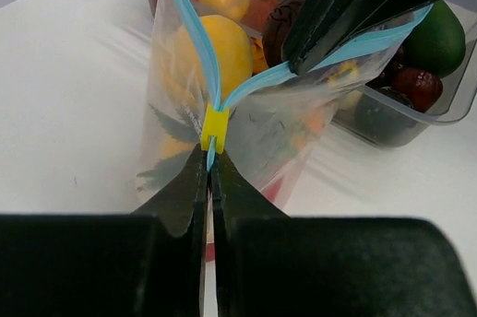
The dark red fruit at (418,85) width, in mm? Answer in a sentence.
I'd put it at 49 mm.
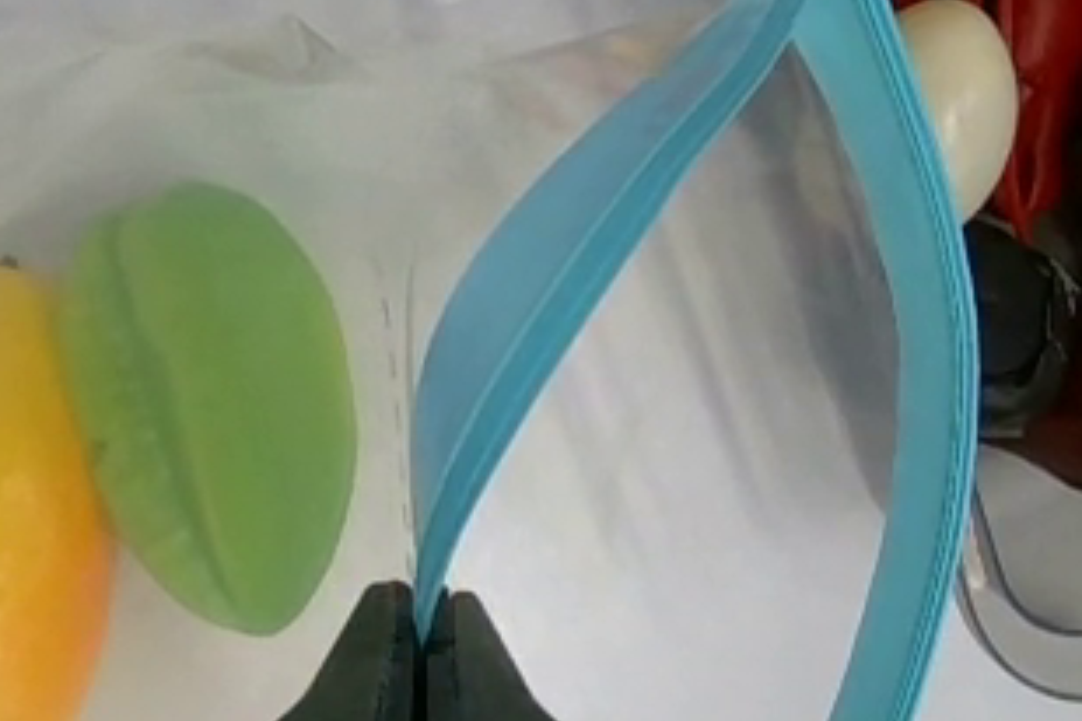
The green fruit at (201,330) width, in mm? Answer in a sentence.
I'd put it at 60 mm.
